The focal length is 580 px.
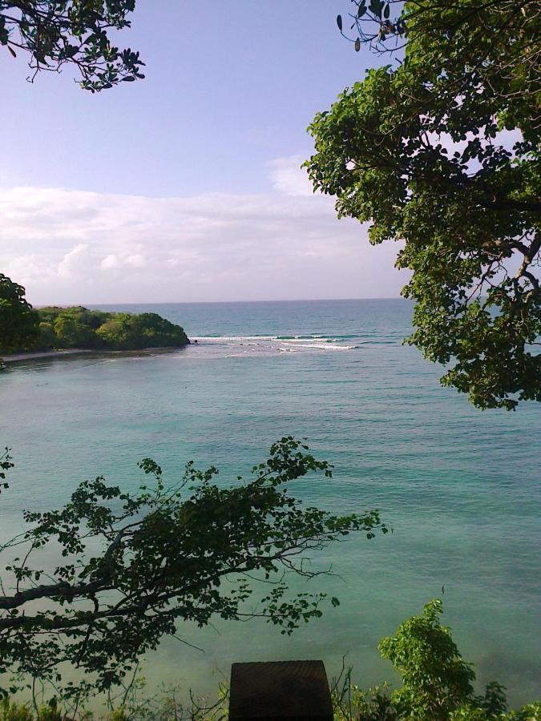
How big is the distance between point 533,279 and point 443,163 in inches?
86.4

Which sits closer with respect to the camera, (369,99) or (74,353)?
(369,99)

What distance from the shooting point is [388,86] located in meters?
7.35

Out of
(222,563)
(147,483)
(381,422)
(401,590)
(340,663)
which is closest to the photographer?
(222,563)

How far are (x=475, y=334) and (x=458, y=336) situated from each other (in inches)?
10.3

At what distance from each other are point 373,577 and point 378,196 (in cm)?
1082

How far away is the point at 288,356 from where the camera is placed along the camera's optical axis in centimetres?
7012

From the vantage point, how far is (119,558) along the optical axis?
6316mm

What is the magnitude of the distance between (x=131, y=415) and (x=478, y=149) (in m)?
30.8

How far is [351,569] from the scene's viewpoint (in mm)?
15430

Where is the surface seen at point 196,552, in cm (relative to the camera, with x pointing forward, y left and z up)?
(578, 73, -190)

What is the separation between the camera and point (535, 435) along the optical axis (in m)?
29.4

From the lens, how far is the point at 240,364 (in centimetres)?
6128

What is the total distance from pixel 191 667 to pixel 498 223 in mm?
9657

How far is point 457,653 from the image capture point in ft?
26.2

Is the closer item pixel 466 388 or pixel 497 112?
pixel 497 112

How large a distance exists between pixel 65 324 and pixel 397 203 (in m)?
70.0

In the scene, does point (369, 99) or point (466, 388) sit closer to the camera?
point (369, 99)

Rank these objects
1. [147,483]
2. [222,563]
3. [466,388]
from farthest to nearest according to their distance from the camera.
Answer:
[147,483] → [466,388] → [222,563]

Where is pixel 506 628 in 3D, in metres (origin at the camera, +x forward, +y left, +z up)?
(12.60, -5.09, -5.78)

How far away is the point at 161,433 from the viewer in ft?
101

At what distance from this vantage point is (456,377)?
8.95m

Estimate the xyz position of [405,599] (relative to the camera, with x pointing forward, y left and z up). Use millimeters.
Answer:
(13914, -3222, -5692)
